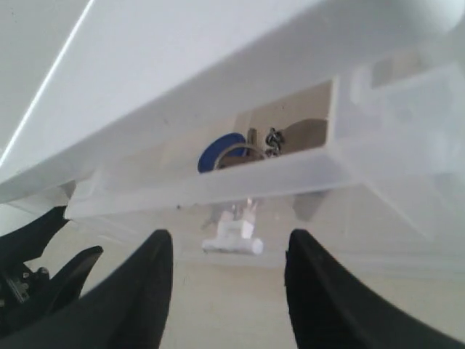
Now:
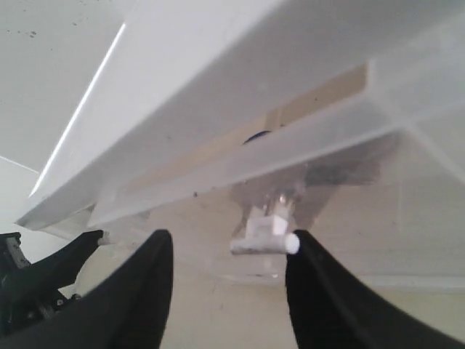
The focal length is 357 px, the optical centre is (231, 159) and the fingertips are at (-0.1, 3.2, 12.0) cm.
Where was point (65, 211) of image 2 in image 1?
[37, 186]
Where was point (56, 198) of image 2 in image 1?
[31, 174]
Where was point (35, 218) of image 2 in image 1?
[3, 191]
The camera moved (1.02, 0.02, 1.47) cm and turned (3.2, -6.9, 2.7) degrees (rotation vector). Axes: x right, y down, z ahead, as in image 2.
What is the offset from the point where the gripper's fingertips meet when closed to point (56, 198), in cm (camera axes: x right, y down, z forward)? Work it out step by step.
Same point in image 1: (31, 174)
Lens distortion: small
Corrected for the turn = (31, 174) rotated by (-3.2, 6.9, -2.7) degrees = (85, 201)
Disparity in x = 85 − 56 = 29 px
Pixels from centre = 85 − 231 = -146 px
Depth = (focal length × move right − pixels from centre × move ahead) / disparity = (357 × 1.02 − (-146) × 1.47) / 29 = (364.14 − (-214.62)) / 29 = 578.76 / 29 = 20.0 cm
Right of the camera = (x − centre x) × depth / focal length = (56 − 231) × 20.0 / 357 = -9.8 cm
Down from the camera = (y − centre y) × depth / focal length = (198 − 159) × 20.0 / 357 = 2.2 cm
From the fingertips = (right, down, depth) − fingertips = (-9.8, 2.2, 20.0) − (-0.1, 3.2, 12.0) = (-9.7, -1.0, 8.0) cm
Between the fingers? no
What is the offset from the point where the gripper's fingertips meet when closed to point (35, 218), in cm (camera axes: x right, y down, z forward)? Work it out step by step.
Same point in image 1: (3, 191)
Lens distortion: small
Corrected for the turn = (3, 191) rotated by (-3.2, 6.9, -2.7) degrees = (60, 218)
Disparity in x = 60 − 35 = 25 px
Pixels from centre = 60 − 231 = -171 px
Depth = (focal length × move right − pixels from centre × move ahead) / disparity = (357 × 1.02 − (-171) × 1.47) / 25 = (364.14 − (-251.37)) / 25 = 615.51 / 25 = 24.6 cm
Right of the camera ≈ -13.3 cm
Down from the camera ≈ 4.0 cm
From the fingertips = (right, down, depth) − fingertips = (-13.3, 4.0, 24.6) − (-0.1, 3.2, 12.0) = (-13.2, 0.8, 12.6) cm
Between the fingers? no
